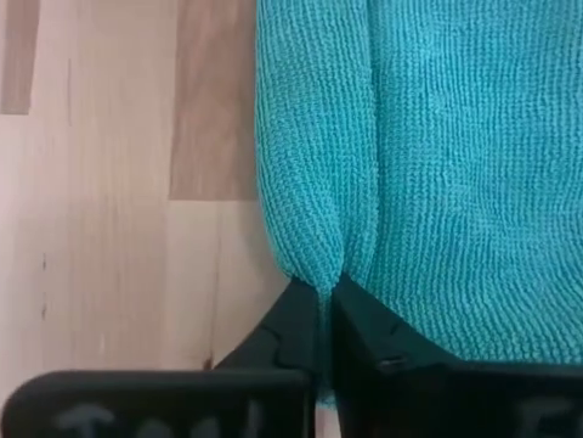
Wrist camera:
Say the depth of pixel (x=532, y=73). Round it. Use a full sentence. The z-distance from the camera to pixel (x=532, y=73) is 13 centimeters.
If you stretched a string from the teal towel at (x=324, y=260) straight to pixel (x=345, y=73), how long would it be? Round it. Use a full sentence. Taking depth into account, the teal towel at (x=324, y=260) and pixel (x=345, y=73) are 6 centimeters apart.
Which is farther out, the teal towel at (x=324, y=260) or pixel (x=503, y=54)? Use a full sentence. Of the pair the teal towel at (x=324, y=260) and pixel (x=503, y=54), the one farther out is pixel (x=503, y=54).
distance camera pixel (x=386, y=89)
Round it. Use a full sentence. Pixel (x=386, y=89) appears at a camera distance of 12 centimeters.
